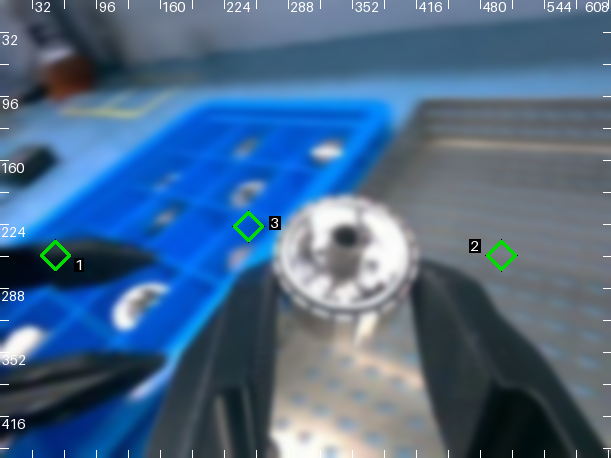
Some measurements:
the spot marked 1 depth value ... 17.5 cm
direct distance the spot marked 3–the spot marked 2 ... 17.5 cm
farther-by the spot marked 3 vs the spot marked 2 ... 4.7 cm
